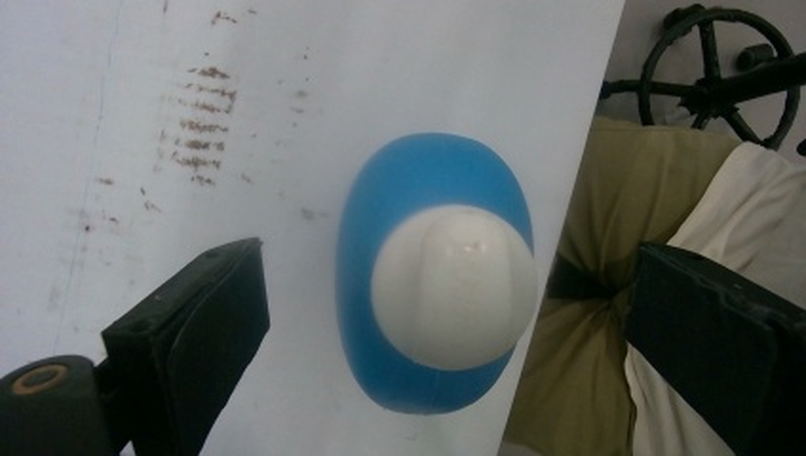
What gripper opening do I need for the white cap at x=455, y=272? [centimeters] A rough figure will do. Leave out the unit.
3
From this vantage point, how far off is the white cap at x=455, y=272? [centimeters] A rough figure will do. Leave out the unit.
7
